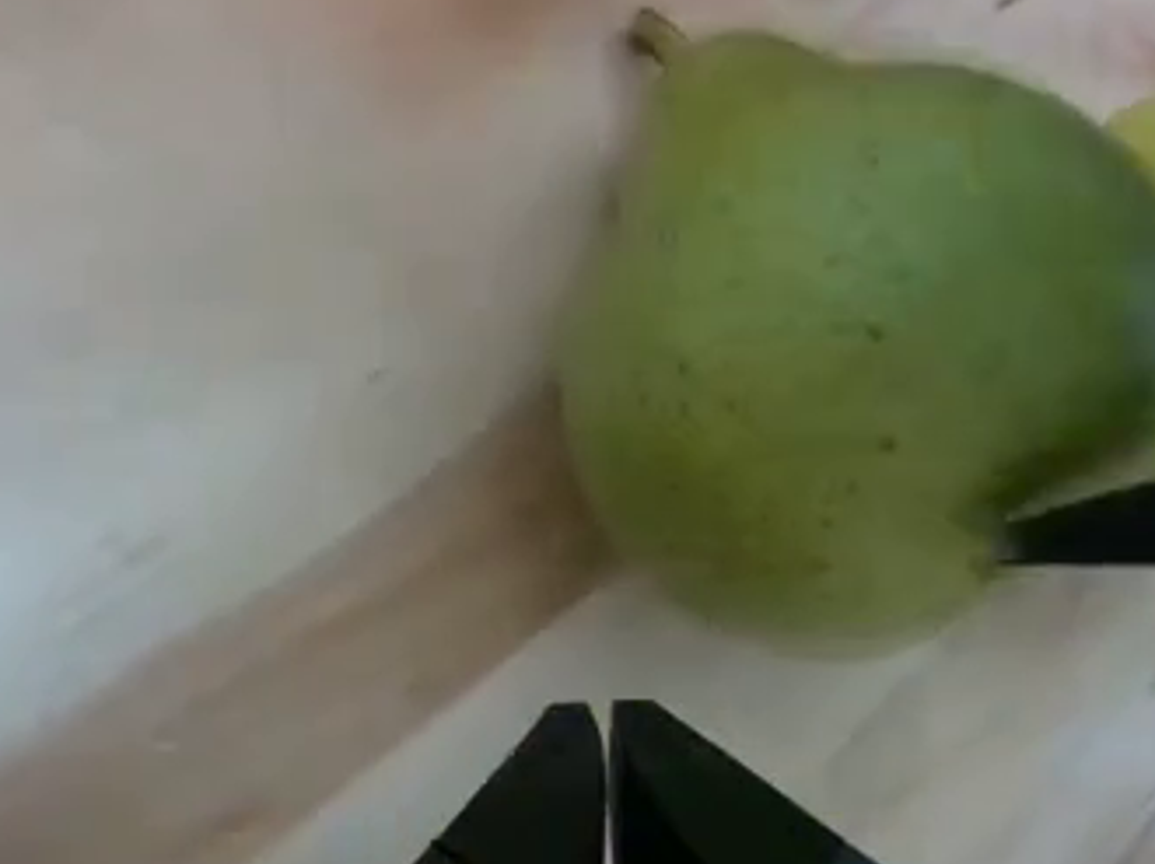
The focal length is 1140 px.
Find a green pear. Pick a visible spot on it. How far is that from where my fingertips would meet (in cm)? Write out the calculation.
Where the fingertips would meet: pixel (603, 755), depth ≈ 11.0 cm
Green pear: pixel (887, 316), depth ≈ 12.2 cm
Forward = object depth - fingertip depth = 12.2 - 11.0 = 1.2 cm
Right of the fingertips ≈ 3.2 cm
Down from the fingertips ≈ -4.5 cm
Distance = √(forward² + right² + down²) = √(1.2² + 3.2² + (-4.5)²) = 5.7 cm
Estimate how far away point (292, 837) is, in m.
0.144
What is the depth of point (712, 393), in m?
0.128
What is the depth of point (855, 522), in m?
0.127
